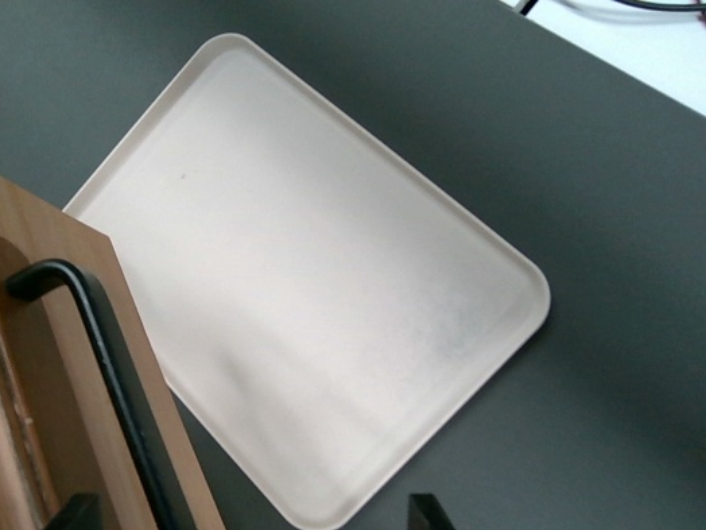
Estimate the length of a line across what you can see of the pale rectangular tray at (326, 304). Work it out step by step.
Physical size: about 38.1 cm
Edge pixels: (137, 124), (442, 423)
Size in the image = sqrt((442 - 137)^2 + (423 - 124)^2) = 427 px
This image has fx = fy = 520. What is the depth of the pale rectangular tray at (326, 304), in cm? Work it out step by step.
Distance from the camera = focal length * physical size / size in the image = 520 * 38.1 / 427 = 46.4 cm
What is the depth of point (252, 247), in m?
0.450
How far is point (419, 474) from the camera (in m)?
0.396
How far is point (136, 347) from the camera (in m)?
0.272
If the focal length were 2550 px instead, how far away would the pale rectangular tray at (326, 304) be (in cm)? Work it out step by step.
Distance from the camera = focal length * physical size / size in the image = 2550 * 38.1 / 427 = 227.5 cm
